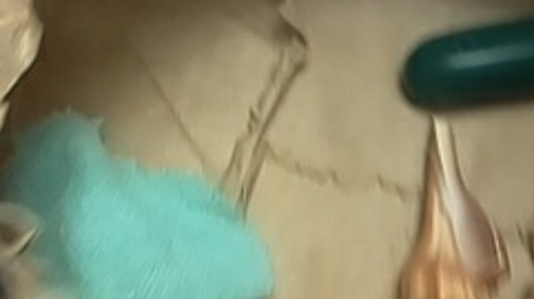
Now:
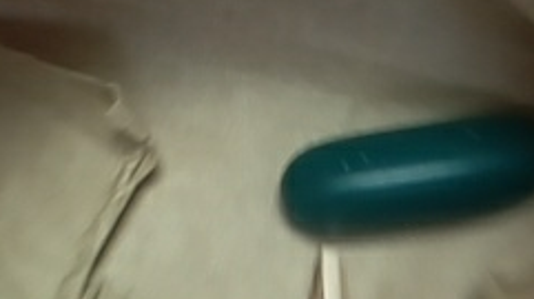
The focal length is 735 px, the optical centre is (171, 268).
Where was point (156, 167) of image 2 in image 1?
[305, 57]
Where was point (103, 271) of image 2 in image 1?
[267, 135]
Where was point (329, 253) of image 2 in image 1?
[439, 121]
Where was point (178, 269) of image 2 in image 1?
[323, 134]
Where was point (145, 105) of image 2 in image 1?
[292, 10]
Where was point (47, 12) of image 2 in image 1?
out of view
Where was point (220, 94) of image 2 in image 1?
[351, 1]
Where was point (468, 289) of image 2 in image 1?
out of view
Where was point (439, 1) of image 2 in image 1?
out of view
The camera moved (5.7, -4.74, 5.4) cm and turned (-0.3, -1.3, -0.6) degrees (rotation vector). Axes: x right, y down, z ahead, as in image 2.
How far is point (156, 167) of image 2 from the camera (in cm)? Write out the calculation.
Match in image 1: (305, 57)
Lens distortion: small
Corrected for the turn = (305, 57) rotated by (0.3, 1.3, 0.6) degrees = (325, 53)
Disparity in x = 325 - 156 = 169 px
Pixels from centre = 325 - 171 = 154 px
Depth = (focal length * move right - pixels from centre * move ahead) / disparity = (735 * 5.7 - 154 * 5.4) / 169 = (4189.5 - 831.6) / 169 = 3357.9 / 169 = 19.9 cm
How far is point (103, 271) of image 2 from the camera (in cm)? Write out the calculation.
Match in image 1: (267, 135)
Lens distortion: small
Corrected for the turn = (267, 135) rotated by (0.3, 1.3, 0.6) degrees = (286, 132)
Disparity in x = 286 - 103 = 183 px
Pixels from centre = 286 - 171 = 115 px
Depth = (focal length * move right - pixels from centre * move ahead) / disparity = (735 * 5.7 - 115 * 5.4) / 183 = (4189.5 - 621) / 183 = 3568.5 / 183 = 19.5 cm
